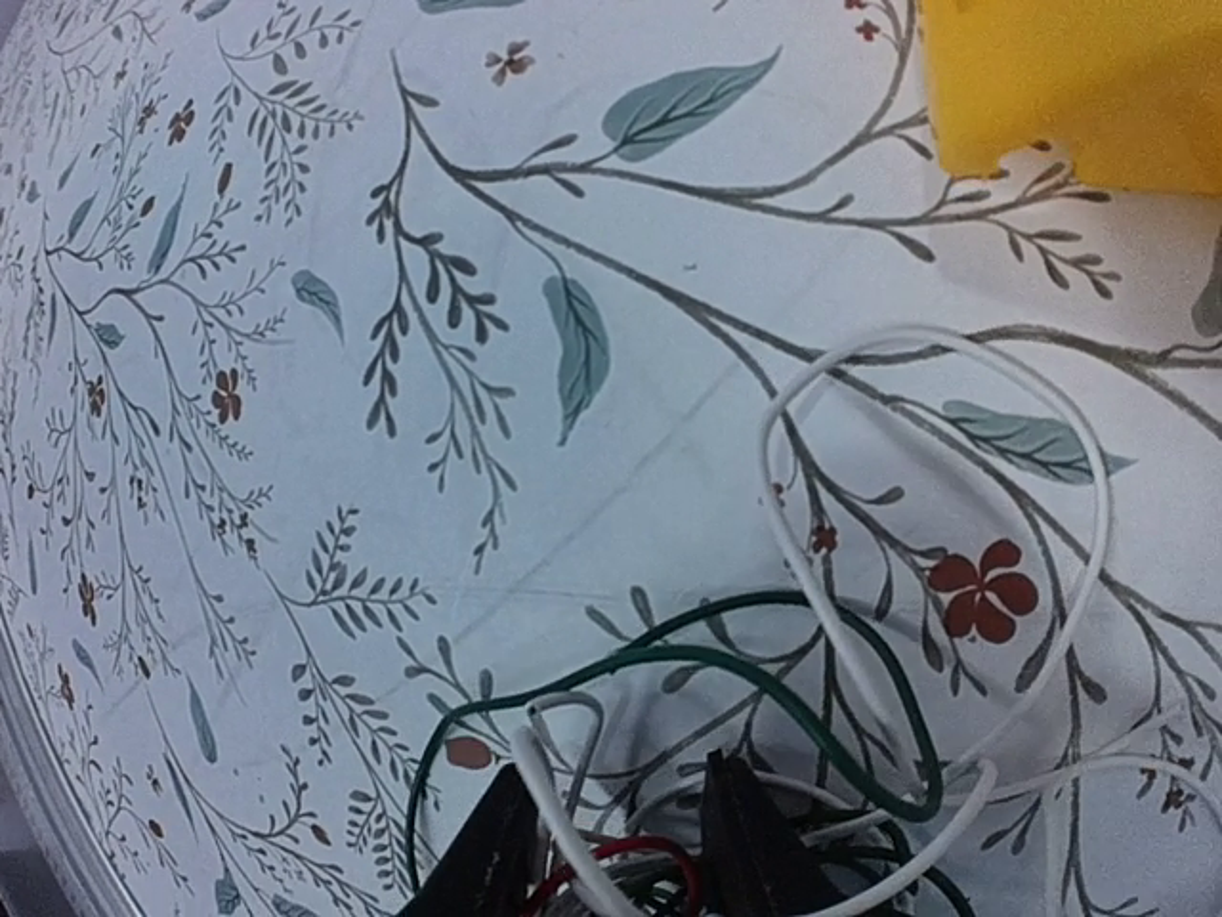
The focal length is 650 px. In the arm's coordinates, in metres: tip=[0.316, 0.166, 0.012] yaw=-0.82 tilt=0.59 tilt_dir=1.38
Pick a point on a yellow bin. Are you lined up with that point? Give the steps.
Yellow bin: pixel (1114, 81)
Spot straight below the gripper: (638, 768)
Gap right in the image ≈ 0.062 m
Gap up in the image ≈ 0.081 m
Image right, in the arm's axes = (cos(yaw), sin(yaw)) = (cos(-0.82), sin(-0.82)) = (0.682, -0.731)
Image up, in the arm's axes = (-sin(yaw), cos(yaw)) = (0.731, 0.682)
Move = gap right × image right + gap up × image up = 0.062 × (0.682, -0.731) + 0.081 × (0.731, 0.682) = (0.101, 0.010) m
Target = tip + move = (0.316, 0.166) + (0.101, 0.010) = (0.417, 0.176) m
Length of the move = √(0.101² + 0.010²) = 0.101 m
Lined up (within 0.02 m)? 0.101 ≥ 0.02, so no
